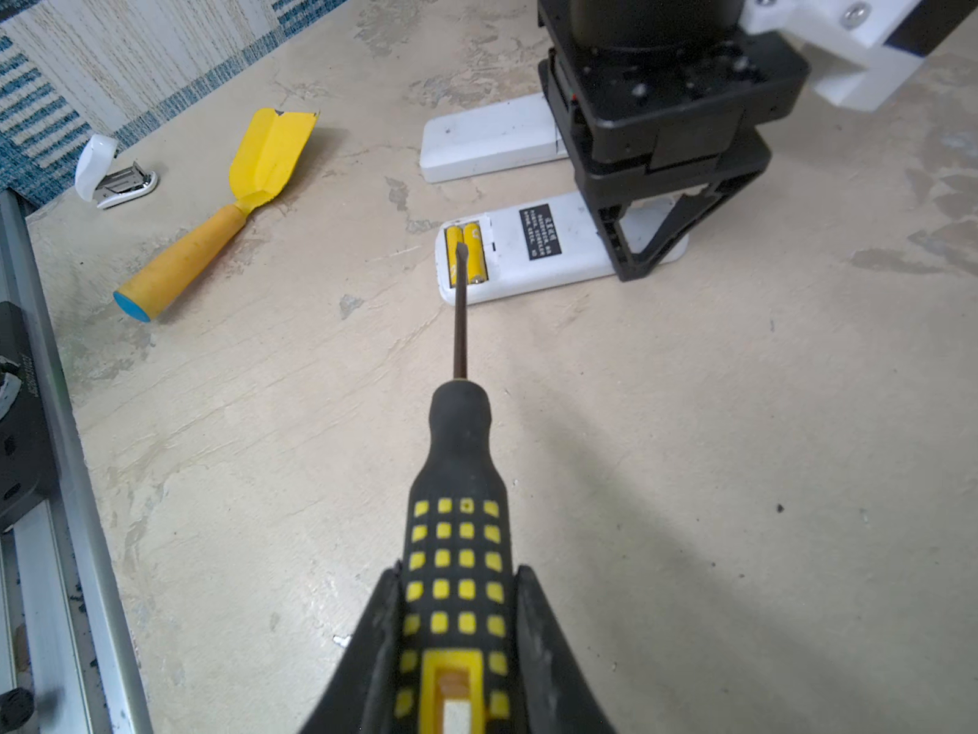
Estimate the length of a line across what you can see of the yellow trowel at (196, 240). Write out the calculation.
Actual span ~ 20.0 cm
Opposite edges: (136, 318), (299, 112)
Span in the image = sqrt((299 - 136)**2 + (318 - 112)**2) = 263 px
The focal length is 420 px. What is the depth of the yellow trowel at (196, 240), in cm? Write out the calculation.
Distance = focal length * actual span / span in the image = 420 * 20.0 / 263 = 31.9 cm
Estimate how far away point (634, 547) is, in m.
0.165
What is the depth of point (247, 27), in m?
0.515
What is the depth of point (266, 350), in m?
0.258
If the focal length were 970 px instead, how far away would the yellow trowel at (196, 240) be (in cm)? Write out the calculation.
Distance = focal length * actual span / span in the image = 970 * 20.0 / 263 = 73.8 cm
